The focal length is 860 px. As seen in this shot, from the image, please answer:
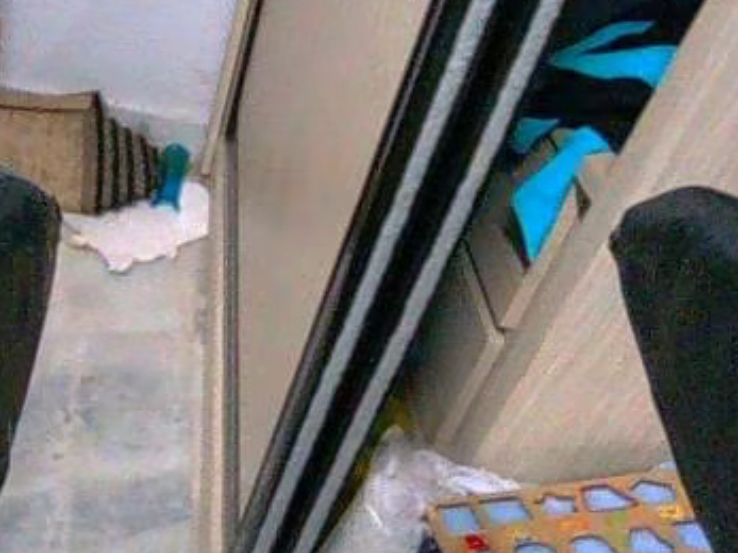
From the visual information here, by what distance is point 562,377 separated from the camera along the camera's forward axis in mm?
643

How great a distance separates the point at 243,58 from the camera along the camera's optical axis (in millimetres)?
1347

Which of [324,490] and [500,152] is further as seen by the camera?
[324,490]

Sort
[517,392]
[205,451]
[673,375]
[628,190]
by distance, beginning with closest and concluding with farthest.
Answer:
[673,375], [628,190], [517,392], [205,451]

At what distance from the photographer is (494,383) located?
68.7 cm

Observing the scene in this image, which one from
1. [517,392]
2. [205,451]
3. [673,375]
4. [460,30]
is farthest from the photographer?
[205,451]

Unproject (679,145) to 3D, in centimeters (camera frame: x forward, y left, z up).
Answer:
(53.8, -18.5, 8.0)

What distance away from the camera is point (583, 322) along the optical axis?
0.616 m

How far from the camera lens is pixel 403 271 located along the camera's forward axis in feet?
1.848

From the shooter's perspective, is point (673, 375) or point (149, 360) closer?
point (673, 375)

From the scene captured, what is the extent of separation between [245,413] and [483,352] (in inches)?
13.28

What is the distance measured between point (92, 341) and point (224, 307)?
18.1cm

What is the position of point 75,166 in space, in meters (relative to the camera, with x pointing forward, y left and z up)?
(1.276, 0.449, 0.166)

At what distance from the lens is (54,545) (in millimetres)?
911

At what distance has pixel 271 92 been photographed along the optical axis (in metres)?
1.092

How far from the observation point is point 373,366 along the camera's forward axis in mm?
609

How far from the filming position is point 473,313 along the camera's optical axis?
2.303ft

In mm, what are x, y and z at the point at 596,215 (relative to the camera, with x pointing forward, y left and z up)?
(593, -149, 42)

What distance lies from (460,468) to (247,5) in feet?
2.879

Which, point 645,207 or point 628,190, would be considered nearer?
point 645,207

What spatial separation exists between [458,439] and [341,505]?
0.350 feet

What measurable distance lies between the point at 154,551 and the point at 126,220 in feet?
1.795

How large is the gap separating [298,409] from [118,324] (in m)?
0.564
